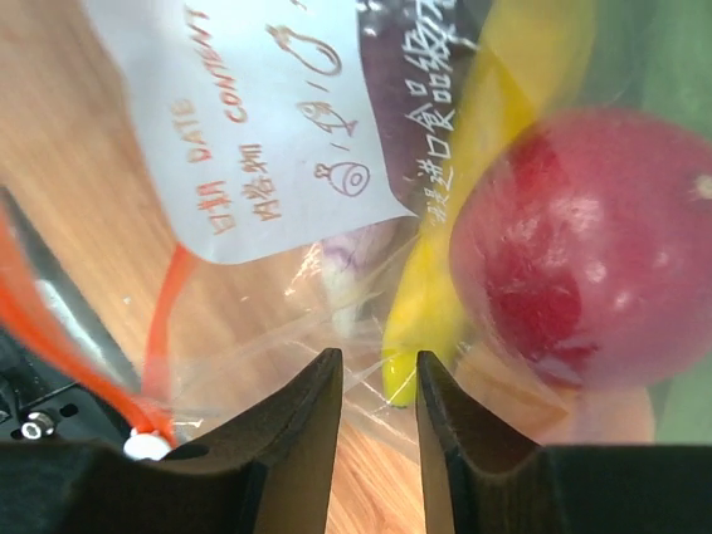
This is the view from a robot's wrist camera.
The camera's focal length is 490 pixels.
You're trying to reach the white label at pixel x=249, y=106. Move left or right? Left.
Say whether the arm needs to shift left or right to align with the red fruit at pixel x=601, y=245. Right.
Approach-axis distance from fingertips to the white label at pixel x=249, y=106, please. 1.2 cm.
